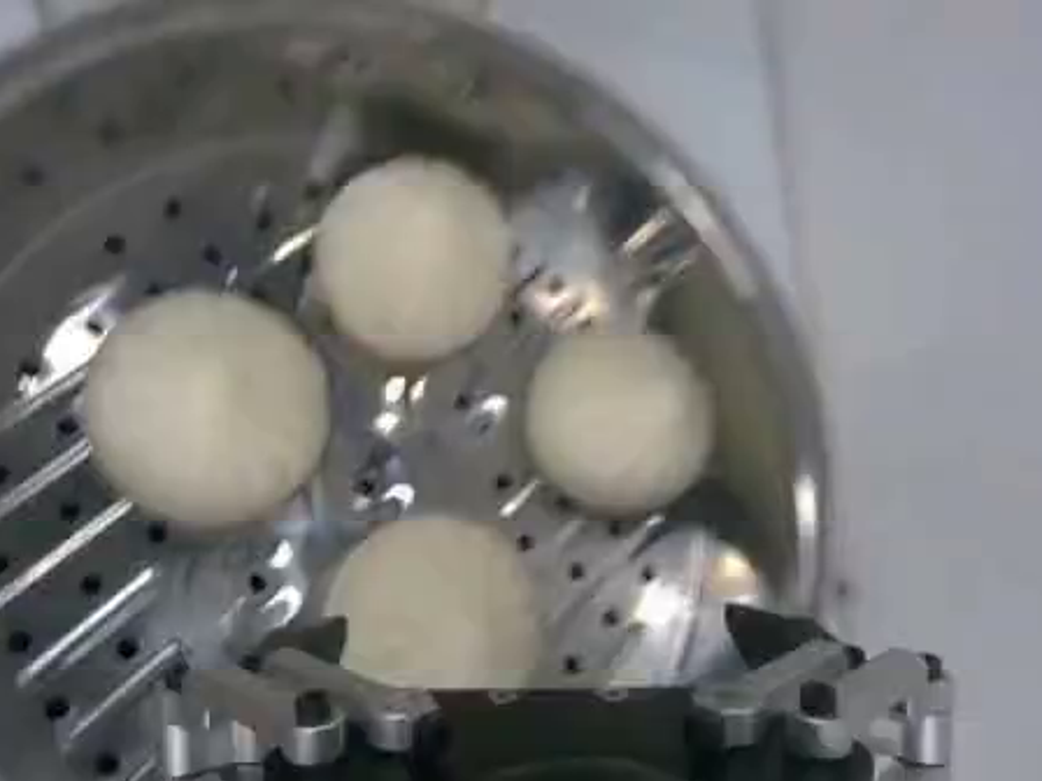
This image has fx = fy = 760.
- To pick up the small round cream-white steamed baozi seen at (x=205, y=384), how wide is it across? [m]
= 0.073
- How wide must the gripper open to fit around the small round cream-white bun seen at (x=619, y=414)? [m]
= 0.068
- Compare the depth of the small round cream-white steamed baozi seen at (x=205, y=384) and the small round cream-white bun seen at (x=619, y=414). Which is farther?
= small round cream-white bun
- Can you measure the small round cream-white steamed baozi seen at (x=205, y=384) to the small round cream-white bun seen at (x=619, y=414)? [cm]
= 13.7
